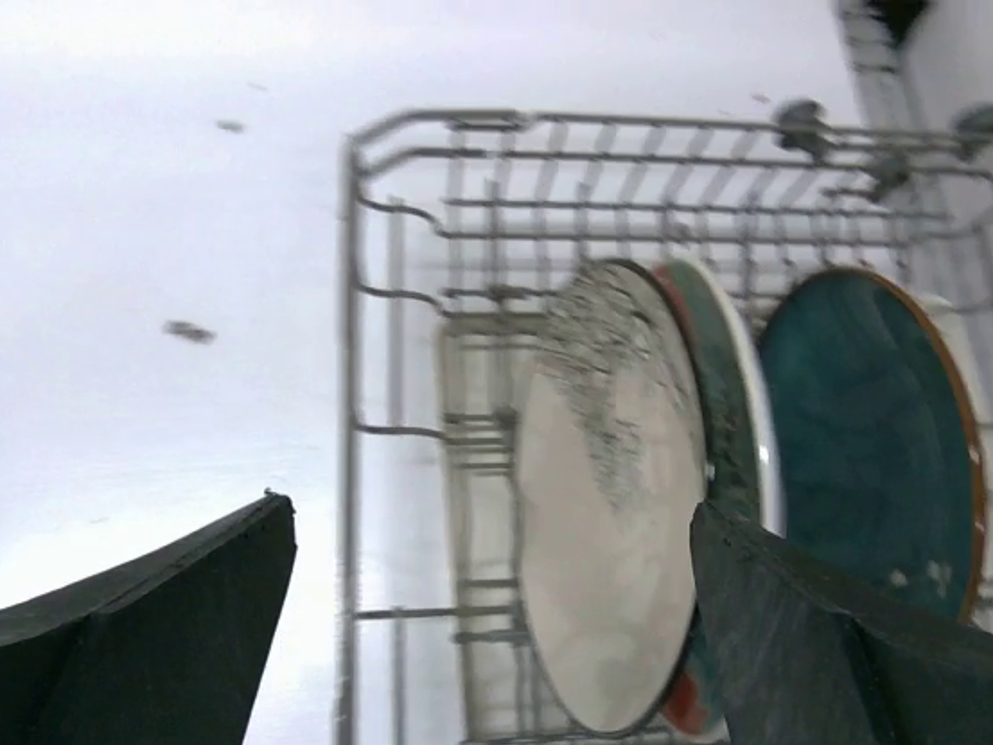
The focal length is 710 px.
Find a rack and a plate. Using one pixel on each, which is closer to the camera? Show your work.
Rack: at (474, 207), depth ≈ 53.3 cm
Plate: at (611, 435), depth ≈ 33.3 cm
Depths: 33.3 < 53.3
Closer: plate
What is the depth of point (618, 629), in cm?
30.1
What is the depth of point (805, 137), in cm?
43.3
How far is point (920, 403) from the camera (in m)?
0.280
